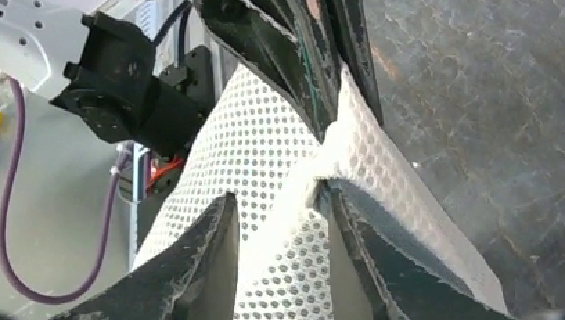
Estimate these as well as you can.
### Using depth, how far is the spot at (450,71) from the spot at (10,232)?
About 57.3 cm

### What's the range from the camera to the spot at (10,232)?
About 74.2 cm

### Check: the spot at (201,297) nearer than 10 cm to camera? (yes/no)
Yes

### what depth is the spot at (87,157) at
About 69.9 cm

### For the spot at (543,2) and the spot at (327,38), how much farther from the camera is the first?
About 23.6 cm

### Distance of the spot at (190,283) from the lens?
About 9.1 cm

